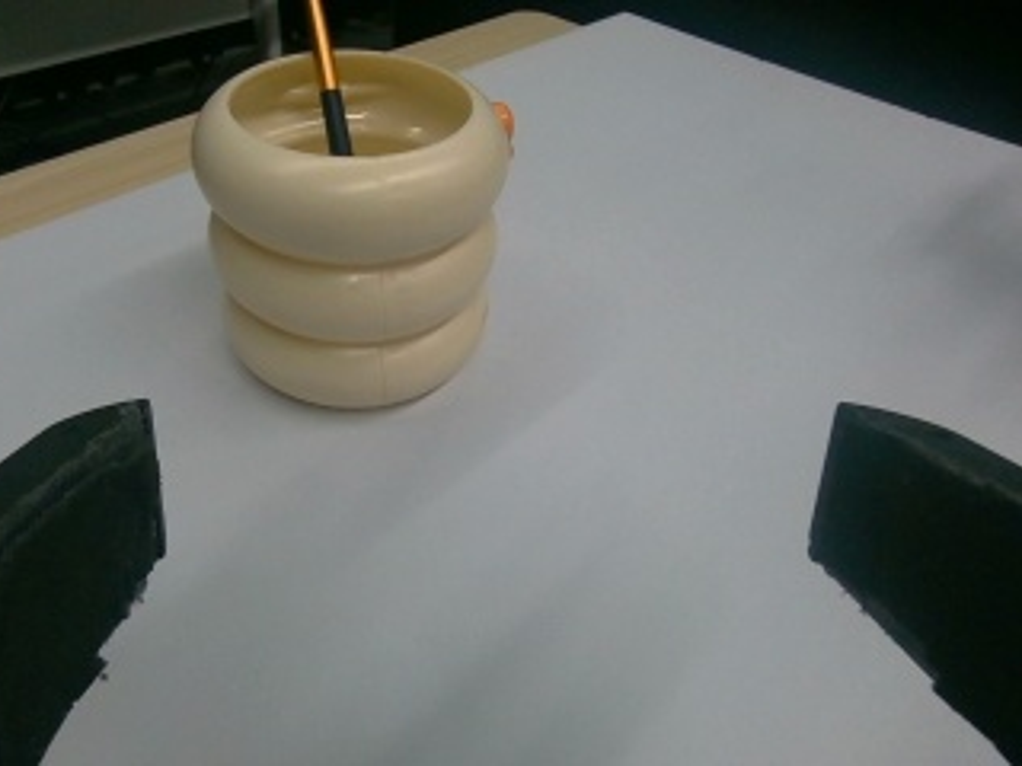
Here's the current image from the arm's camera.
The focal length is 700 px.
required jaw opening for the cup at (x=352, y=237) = 9.6 cm.
